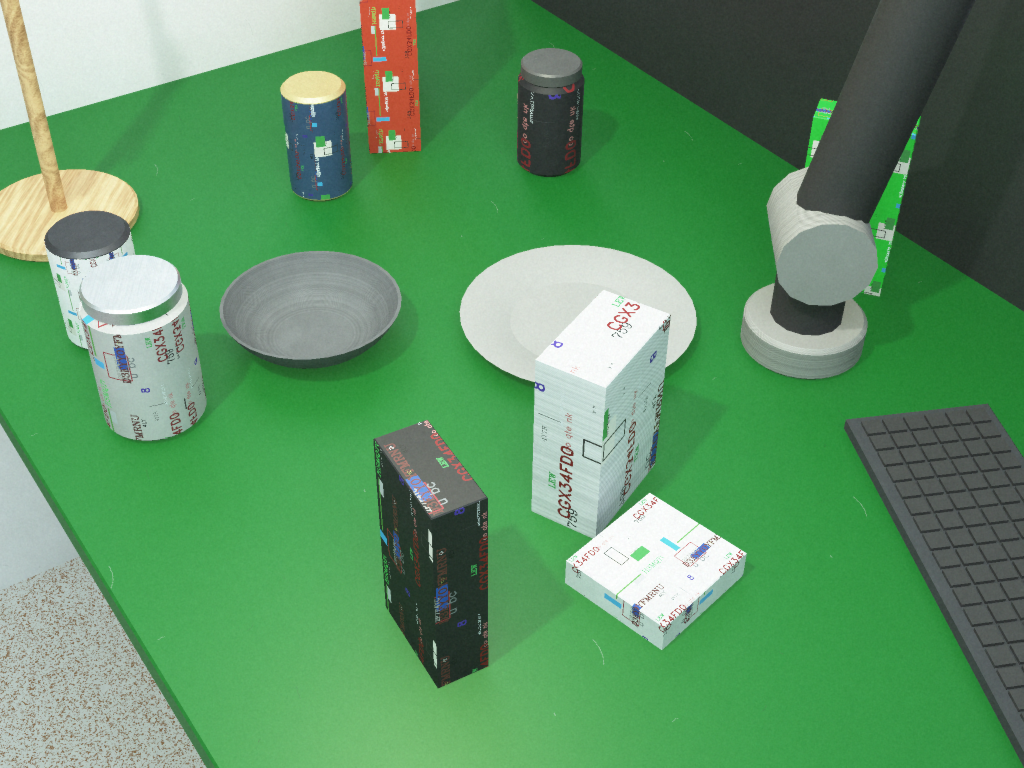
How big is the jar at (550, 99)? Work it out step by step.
Actual span ≈ 13.4 cm
Endpoints: (548, 176), (552, 48)
Apparent span = √((552 − 548)² + (176 − 48)²) = 128 px
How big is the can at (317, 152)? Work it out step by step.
Actual span ≈ 13.4 cm
Endpoints: (311, 71), (322, 201)
Apparent span = √((322 − 311)² + (201 − 71)²) = 130 px
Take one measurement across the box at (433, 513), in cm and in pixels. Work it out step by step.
Actual span ≈ 19.3 cm
Endpoints: (426, 420), (446, 684)
Apparent span = √((446 − 426)² + (684 − 420)²) = 265 px
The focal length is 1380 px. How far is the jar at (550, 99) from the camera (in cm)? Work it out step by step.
Distance = focal length × actual span ÷ apparent span = 1380 × 13.4 ÷ 128 = 144.5 cm
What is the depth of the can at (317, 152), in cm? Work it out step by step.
Distance = focal length × actual span ÷ apparent span = 1380 × 13.4 ÷ 130 = 142.2 cm
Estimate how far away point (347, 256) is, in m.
1.310
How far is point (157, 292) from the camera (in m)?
1.100
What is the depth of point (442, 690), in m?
0.976
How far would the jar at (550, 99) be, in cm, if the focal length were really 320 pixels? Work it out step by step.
Distance = focal length × actual span ÷ apparent span = 320 × 13.4 ÷ 128 = 33.5 cm
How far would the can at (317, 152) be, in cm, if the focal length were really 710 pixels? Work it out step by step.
Distance = focal length × actual span ÷ apparent span = 710 × 13.4 ÷ 130 = 73.2 cm
